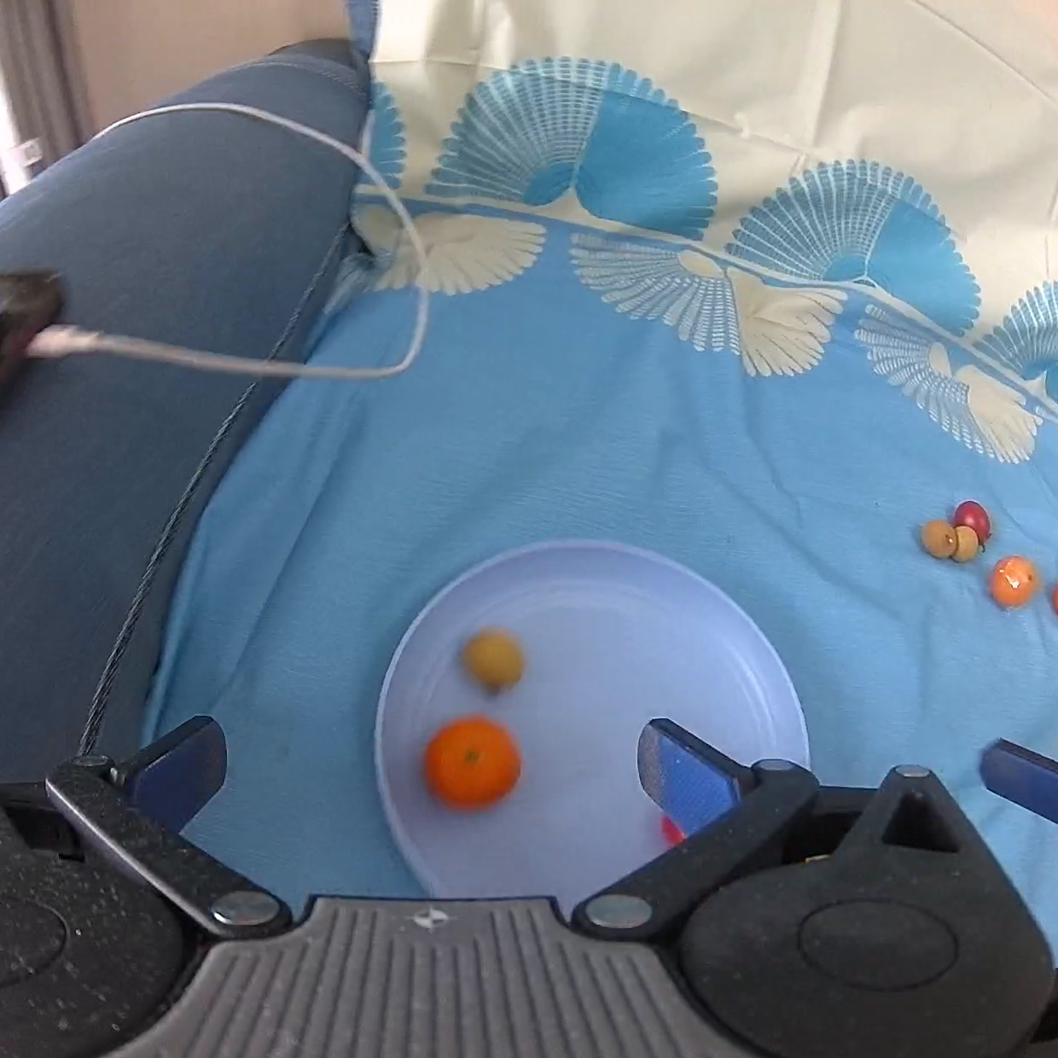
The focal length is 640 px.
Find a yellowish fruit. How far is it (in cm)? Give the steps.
Position in the image: (493, 658)
Endpoints: (471, 636), (517, 682)
Span in the image = sqrt((517 - 471)^2 + (682 - 636)^2) = 65 px
Real span: about 2.9 cm
Depth = focal length * real span / span in the image = 640 * 2.9 / 65 = 28.6 cm
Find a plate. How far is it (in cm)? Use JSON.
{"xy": [753, 632], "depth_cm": 27.7}
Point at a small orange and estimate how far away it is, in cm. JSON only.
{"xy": [472, 762], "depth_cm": 23.1}
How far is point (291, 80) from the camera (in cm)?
39.0
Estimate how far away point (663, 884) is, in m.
0.064
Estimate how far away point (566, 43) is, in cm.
37.6
